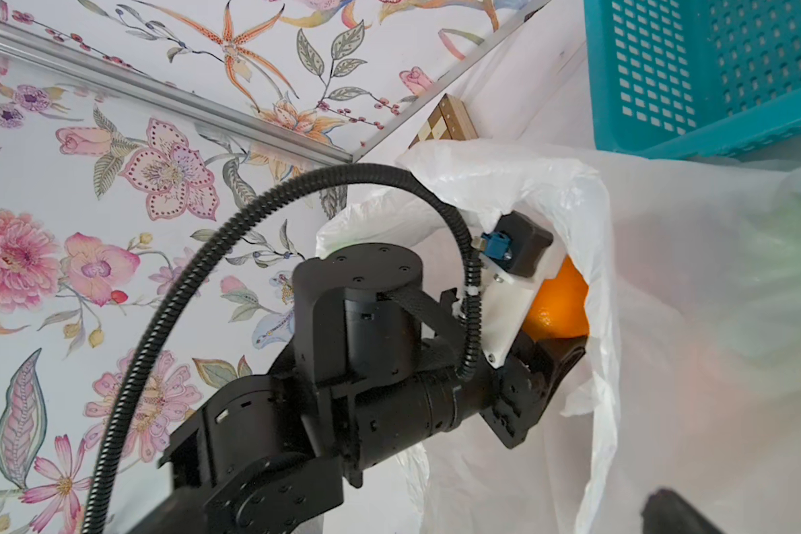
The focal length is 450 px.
With the camera turning rightward, would whatever is at the centre of the current view leave the shot later or earlier than the teal basket at (746, 39)?
earlier
Were the photo reflected across its horizontal midline, where would the teal basket at (746, 39) end up, right or left?
right
